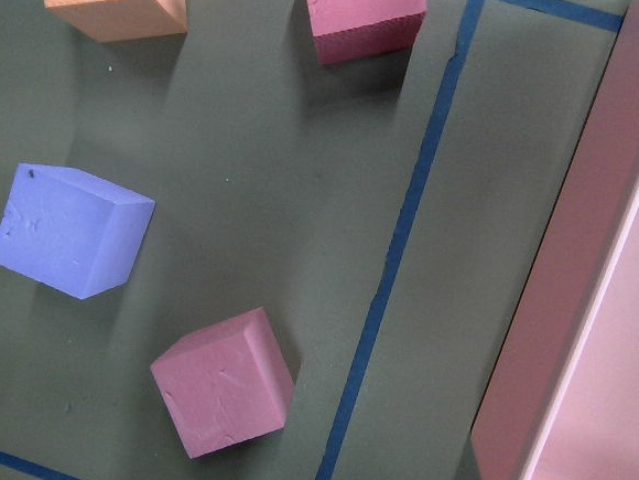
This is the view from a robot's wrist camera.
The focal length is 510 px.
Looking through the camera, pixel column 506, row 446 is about 26.9 centimetres away.
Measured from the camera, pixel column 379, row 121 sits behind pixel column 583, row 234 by 6.2 centimetres.
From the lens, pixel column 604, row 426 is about 33.1 centimetres away.
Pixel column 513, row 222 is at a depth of 32.5 centimetres.
